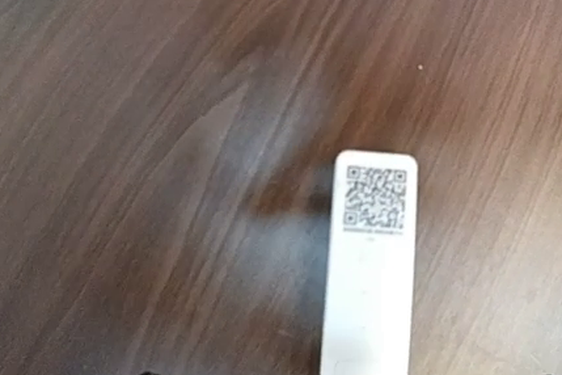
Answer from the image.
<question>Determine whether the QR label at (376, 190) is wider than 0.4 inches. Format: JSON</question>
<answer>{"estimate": true}</answer>
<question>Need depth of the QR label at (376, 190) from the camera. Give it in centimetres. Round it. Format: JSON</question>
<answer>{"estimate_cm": 18}</answer>
